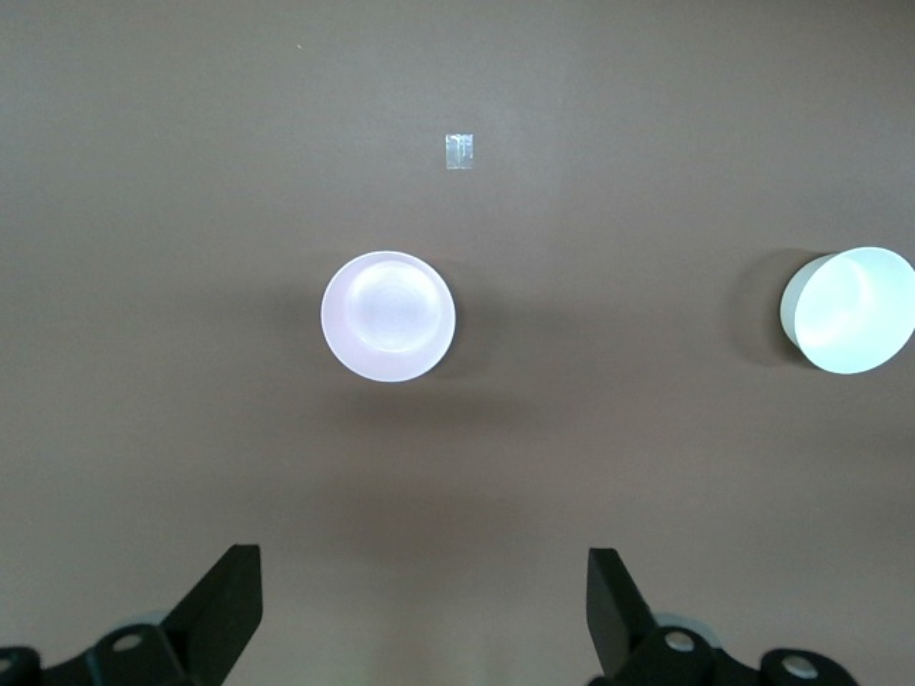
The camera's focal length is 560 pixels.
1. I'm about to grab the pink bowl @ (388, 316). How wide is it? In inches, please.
About 4.9 inches
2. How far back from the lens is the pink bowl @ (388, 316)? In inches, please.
About 21.1 inches
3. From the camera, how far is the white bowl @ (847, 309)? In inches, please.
About 21.5 inches
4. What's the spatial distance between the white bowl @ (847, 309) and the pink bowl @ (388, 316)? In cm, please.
About 45.4 centimetres
